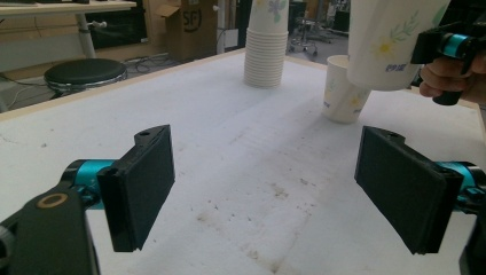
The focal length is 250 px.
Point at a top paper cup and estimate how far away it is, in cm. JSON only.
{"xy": [268, 15], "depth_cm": 39.0}
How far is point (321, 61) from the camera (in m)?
2.865
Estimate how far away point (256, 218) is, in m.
0.209
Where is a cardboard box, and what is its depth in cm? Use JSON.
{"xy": [189, 15], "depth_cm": 235.9}
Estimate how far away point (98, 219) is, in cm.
19.8
